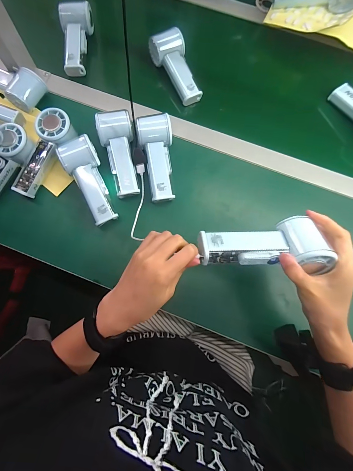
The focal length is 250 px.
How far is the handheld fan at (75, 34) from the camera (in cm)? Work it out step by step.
Endpoints: (74, 1), (81, 77)
True size ≈ 15.3 cm
Apparent size = sqrt((81 - 74)^2 + (77 - 1)^2) = 76 px
Depth = focal length * true size / apparent size = 250 * 15.3 / 76 = 50.3 cm
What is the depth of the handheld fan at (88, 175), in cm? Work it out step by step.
Endpoints: (70, 140), (110, 220)
True size ≈ 14.8 cm
Apparent size = sqrt((110 - 70)^2 + (220 - 140)^2) = 89 px
Depth = focal length * true size / apparent size = 250 * 14.8 / 89 = 41.6 cm
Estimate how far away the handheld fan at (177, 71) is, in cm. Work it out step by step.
Endpoints: (161, 32), (186, 106)
True size ≈ 15.3 cm
Apparent size = sqrt((186 - 161)^2 + (106 - 32)^2) = 78 px
Depth = focal length * true size / apparent size = 250 * 15.3 / 78 = 49.0 cm
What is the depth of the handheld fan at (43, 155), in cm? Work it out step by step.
Endpoints: (65, 112), (12, 190)
True size ≈ 15.9 cm
Apparent size = sqrt((65 - 12)^2 + (190 - 112)^2) = 94 px
Depth = focal length * true size / apparent size = 250 * 15.9 / 94 = 42.3 cm
